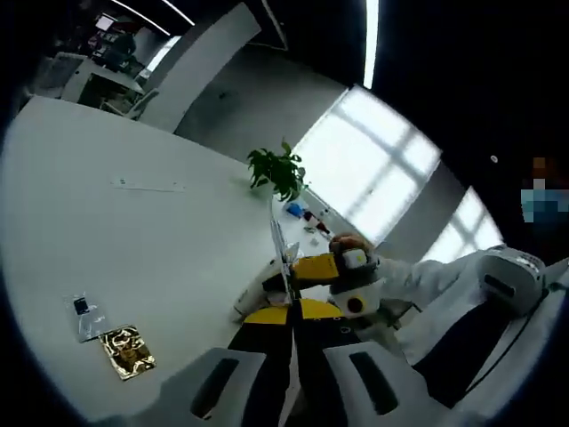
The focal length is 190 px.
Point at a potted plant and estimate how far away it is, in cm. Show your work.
Pixel: (281, 169)
Opposite edges: (251, 182), (300, 166)
Span in the image = √((300 - 251)² + (182 - 166)²) = 52 px
Actual span ≈ 30.3 cm
Distance from the camera = focal length × actual span / span in the image = 190 × 30.3 / 52 = 110.7 cm
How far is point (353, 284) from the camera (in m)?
0.230
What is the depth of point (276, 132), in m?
2.643
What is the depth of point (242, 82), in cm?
276.5
